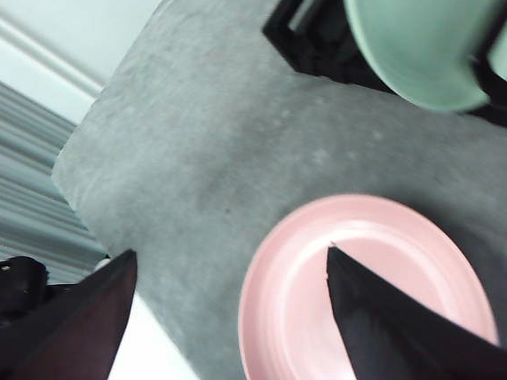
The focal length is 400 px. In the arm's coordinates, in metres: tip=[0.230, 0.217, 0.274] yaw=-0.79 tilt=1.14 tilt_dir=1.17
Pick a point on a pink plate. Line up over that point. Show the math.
Pink plate: pixel (289, 335)
Where the gripper would land: (455, 374)
Offset right in the image ≈ -0.123 m
Offset up in the image ≈ 0.042 m
Image right, in the arm's axes = (cos(yaw), sin(yaw)) = (cos(-0.79), sin(-0.79)) = (0.704, -0.710)
Image up, in the arm's axes = (-sin(yaw), cos(yaw)) = (0.710, 0.704)
Move = offset right × image right + offset up × image up = -0.123 × (0.704, -0.710) + 0.042 × (0.710, 0.704) = (-0.057, 0.117) m
Target = tip + move = (0.230, 0.217) + (-0.057, 0.117) = (0.173, 0.334) m
Distance to move = √((-0.057)² + 0.117²) = 0.130 m
Lined up before moving (within 0.02 m)? 0.130 ≥ 0.02, so no
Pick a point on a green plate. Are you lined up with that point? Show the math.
Green plate: pixel (421, 9)
Where the gripper would land: (455, 374)
Offset right in the image ≈ 0.074 m (as if seen from straight overhead; perspective puts the point's pixel left of the landing spot)
Offset up in the image ≈ 0.232 m
Image right, in the arm's axes = (cos(yaw), sin(yaw)) = (cos(-0.79), sin(-0.79)) = (0.704, -0.710)
Image up, in the arm's axes = (-sin(yaw), cos(yaw)) = (0.710, 0.704)
Move = offset right × image right + offset up × image up = 0.074 × (0.704, -0.710) + 0.232 × (0.710, 0.704) = (0.217, 0.111) m
Target = tip + move = (0.230, 0.217) + (0.217, 0.111) = (0.447, 0.328) m
Distance to move = √(0.217² + 0.111²) = 0.244 m
Lined up (within 0.02 m)? 0.244 ≥ 0.02, so no
